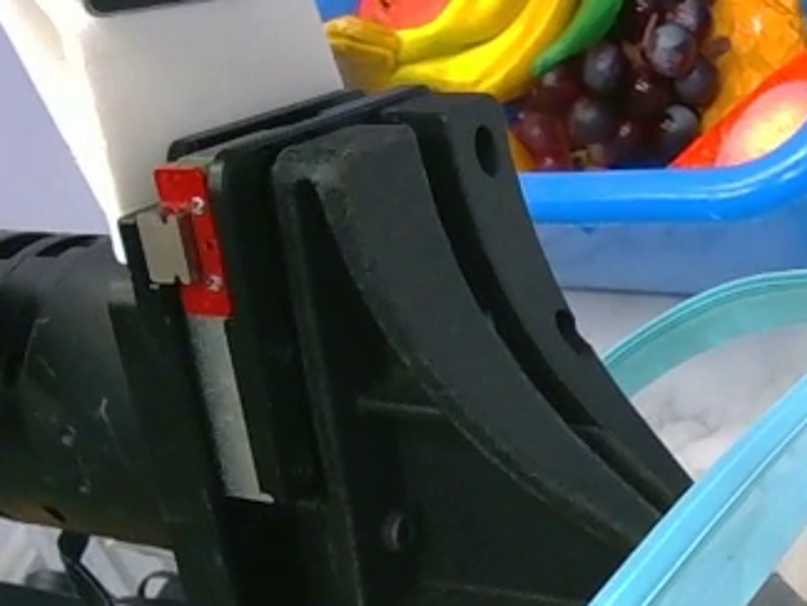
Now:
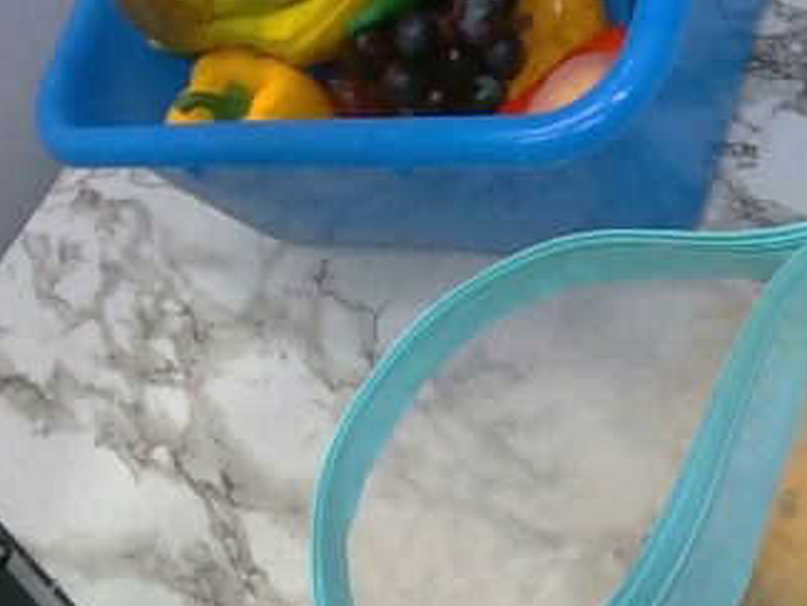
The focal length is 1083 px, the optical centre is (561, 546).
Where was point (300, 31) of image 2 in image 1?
[485, 72]
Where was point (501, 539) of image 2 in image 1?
hidden
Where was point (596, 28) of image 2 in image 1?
[799, 49]
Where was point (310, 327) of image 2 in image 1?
hidden
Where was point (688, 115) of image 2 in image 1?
out of view
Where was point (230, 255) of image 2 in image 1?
hidden
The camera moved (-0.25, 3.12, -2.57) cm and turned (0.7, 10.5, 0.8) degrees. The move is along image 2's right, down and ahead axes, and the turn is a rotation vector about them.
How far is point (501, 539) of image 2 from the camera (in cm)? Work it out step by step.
In image 1: hidden, so can't triangulate
Depth by eye ~ 45.5 cm
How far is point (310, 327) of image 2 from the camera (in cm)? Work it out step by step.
In image 1: hidden, so can't triangulate
Depth by eye ~ 54.2 cm
